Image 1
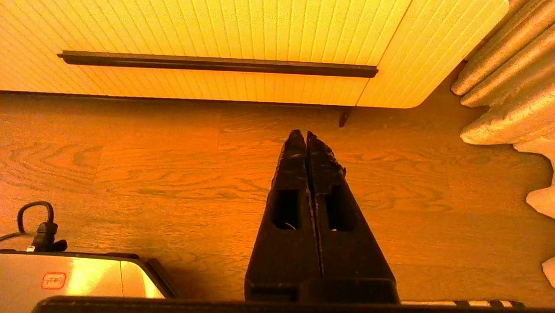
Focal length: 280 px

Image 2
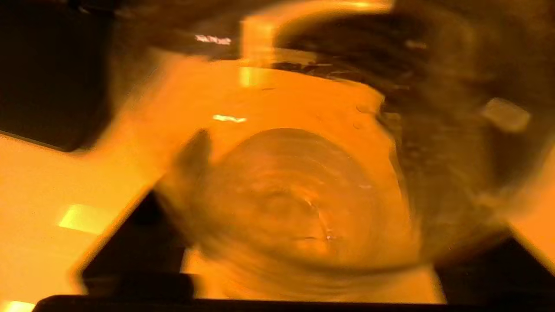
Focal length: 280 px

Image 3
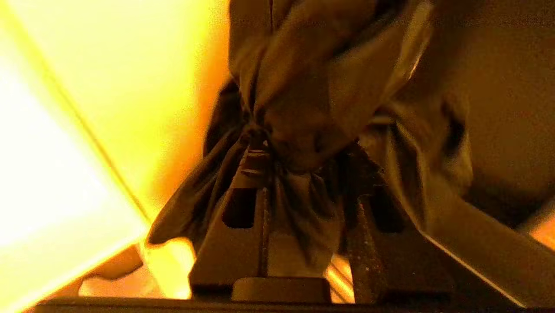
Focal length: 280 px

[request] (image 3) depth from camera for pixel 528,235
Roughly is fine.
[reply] 38 cm.
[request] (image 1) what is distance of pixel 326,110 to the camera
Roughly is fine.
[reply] 80 cm.
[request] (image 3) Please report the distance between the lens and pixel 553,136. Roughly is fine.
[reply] 31 cm.
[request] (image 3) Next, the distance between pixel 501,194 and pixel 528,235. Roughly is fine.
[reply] 6 cm.
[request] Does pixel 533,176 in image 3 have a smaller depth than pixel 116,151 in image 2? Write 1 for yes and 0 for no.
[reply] 0
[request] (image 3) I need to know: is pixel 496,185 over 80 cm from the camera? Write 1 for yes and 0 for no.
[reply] 0
